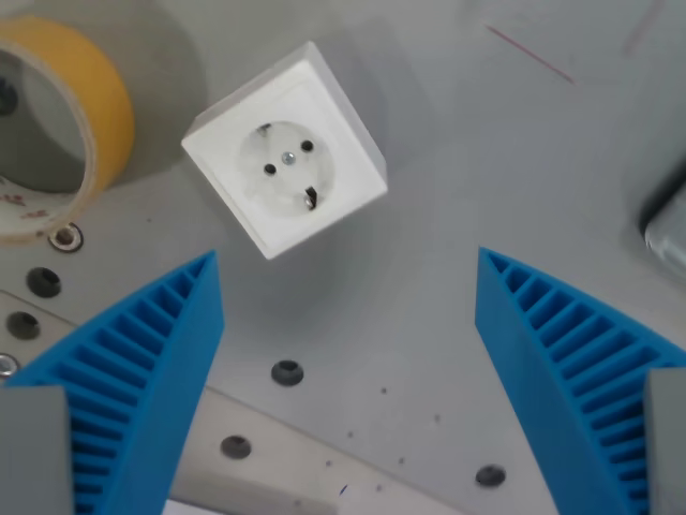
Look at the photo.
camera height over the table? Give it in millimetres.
The camera is at 302 mm.

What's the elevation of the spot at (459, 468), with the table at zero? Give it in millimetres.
It's 0 mm up.

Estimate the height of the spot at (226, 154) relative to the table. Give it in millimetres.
It's 47 mm up.

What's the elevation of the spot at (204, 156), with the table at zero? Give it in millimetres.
It's 46 mm up.

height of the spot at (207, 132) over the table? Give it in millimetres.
It's 46 mm up.

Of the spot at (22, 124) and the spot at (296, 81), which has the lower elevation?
It's the spot at (22, 124).

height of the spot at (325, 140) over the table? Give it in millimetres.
Its height is 49 mm.

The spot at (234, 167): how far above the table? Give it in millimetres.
Its height is 47 mm.

